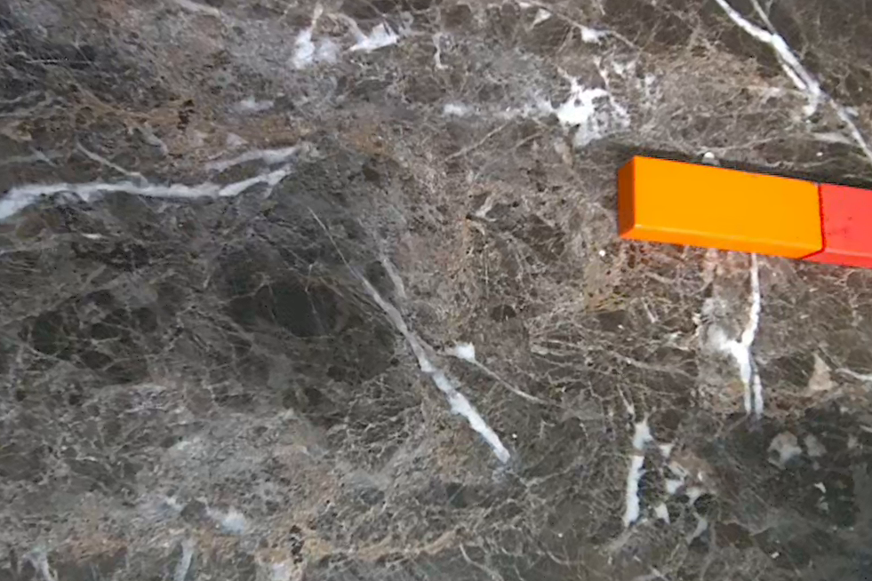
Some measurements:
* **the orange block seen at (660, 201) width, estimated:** 1.3 in
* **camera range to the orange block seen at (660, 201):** 9.6 in
